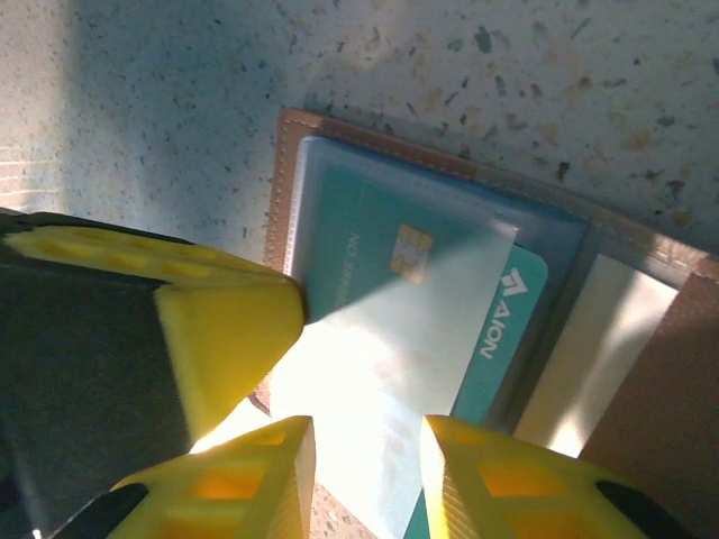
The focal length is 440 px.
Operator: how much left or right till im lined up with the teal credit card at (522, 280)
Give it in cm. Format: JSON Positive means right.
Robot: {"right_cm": 2.7}
